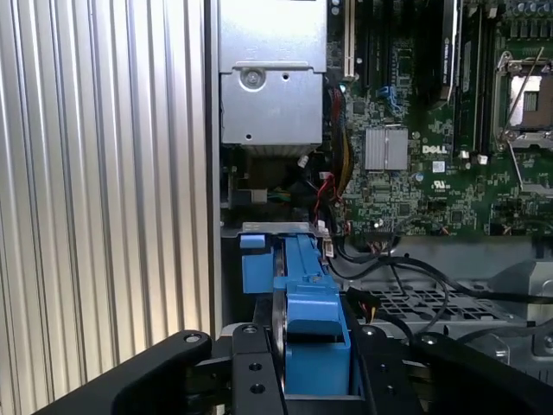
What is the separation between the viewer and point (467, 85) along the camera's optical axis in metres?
0.337

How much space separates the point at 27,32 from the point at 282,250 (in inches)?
14.80

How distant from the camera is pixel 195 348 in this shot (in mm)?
102

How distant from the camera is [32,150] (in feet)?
1.248

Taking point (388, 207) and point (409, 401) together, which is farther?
point (388, 207)

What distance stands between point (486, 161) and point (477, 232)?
0.079 m

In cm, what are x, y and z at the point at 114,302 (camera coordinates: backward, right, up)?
(-39.9, -19.2, -10.7)

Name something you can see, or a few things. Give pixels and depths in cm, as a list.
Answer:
- motherboard [415,174]: 36.3 cm
- disk [307,295]: 12.3 cm

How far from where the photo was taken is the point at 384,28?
34.8 centimetres

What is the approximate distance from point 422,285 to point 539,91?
24.1cm

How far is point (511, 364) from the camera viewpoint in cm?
30.0

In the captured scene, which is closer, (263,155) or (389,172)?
(263,155)

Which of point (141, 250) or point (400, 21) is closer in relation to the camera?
point (400, 21)

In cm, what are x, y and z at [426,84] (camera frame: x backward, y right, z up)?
(-31.2, 13.8, 11.7)

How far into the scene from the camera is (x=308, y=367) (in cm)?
11.2

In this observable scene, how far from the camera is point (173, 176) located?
38.7 cm

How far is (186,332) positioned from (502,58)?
0.410 meters

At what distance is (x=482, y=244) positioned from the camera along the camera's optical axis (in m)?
0.385
